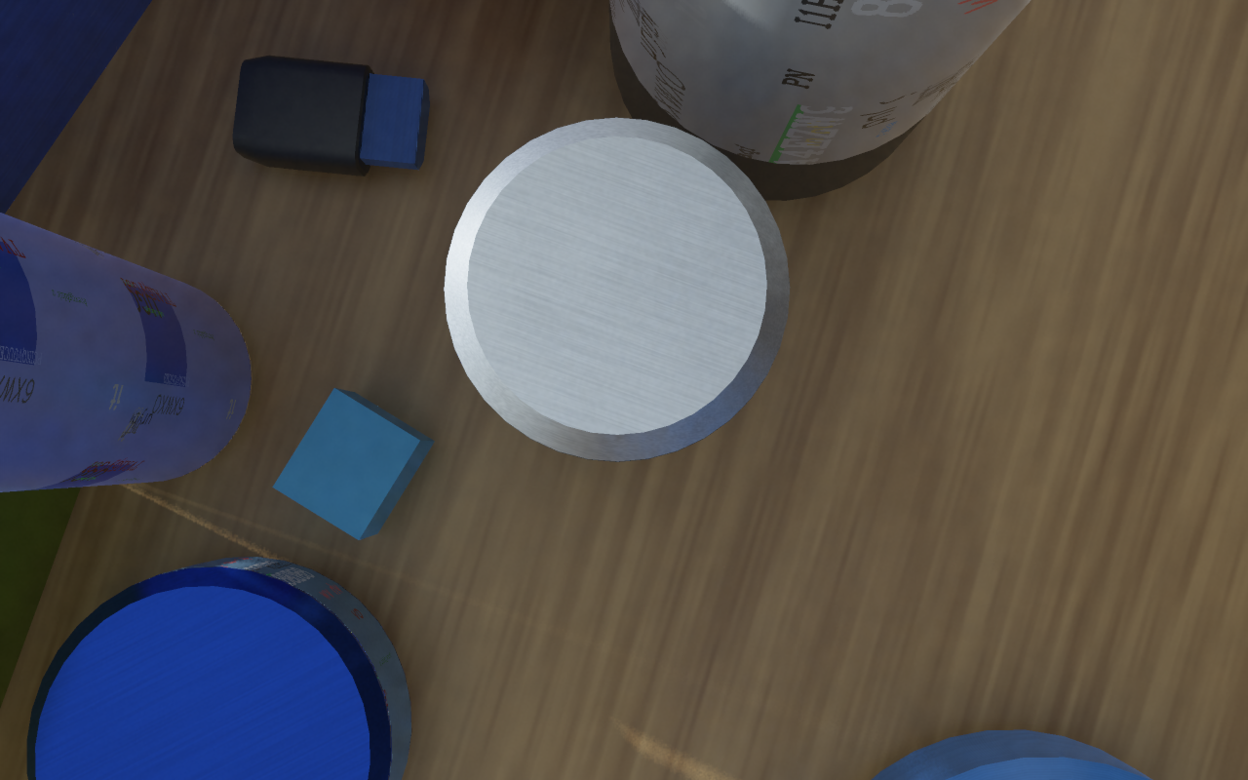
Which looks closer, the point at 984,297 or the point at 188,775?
the point at 188,775

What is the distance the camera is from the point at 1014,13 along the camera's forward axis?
0.204 metres

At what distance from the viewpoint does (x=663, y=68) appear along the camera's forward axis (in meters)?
0.247

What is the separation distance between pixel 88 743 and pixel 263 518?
0.067m

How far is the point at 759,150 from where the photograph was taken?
26.5cm

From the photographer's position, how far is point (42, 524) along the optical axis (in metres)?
0.294

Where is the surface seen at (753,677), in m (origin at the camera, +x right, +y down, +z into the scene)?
(0.034, 0.075, 0.307)

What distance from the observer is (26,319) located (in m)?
0.191

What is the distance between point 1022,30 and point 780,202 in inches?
3.14

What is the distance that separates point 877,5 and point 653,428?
7.1 centimetres

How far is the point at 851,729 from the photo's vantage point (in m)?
0.306

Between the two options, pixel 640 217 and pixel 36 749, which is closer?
pixel 640 217

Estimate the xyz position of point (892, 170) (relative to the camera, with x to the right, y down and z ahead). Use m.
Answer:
(0.071, -0.058, 0.313)

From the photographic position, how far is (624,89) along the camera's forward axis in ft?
0.989

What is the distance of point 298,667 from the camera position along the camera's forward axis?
0.892 feet

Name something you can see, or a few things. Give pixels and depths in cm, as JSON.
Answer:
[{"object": "block", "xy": [353, 464], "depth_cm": 28.7}]

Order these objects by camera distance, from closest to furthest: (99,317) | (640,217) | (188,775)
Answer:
(640,217), (99,317), (188,775)

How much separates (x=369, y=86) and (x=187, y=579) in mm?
129
